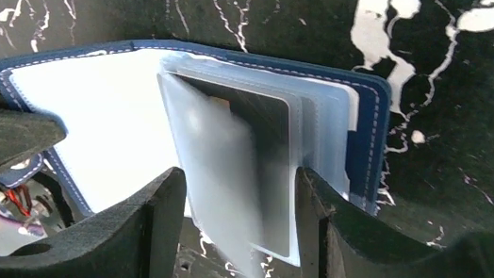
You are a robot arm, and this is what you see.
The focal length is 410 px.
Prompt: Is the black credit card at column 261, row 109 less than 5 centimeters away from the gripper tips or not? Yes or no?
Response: Yes.

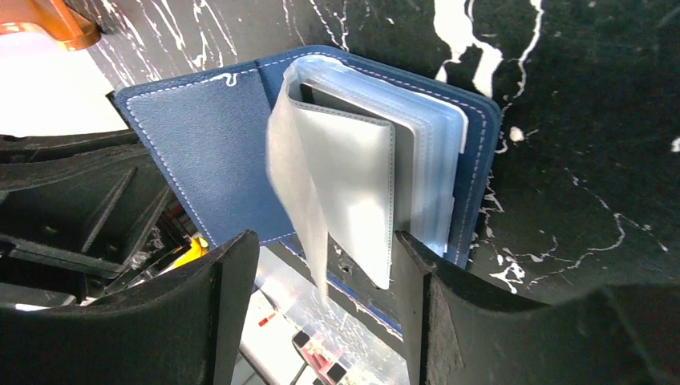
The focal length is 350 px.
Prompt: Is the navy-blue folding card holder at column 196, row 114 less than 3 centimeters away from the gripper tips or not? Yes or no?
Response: No.

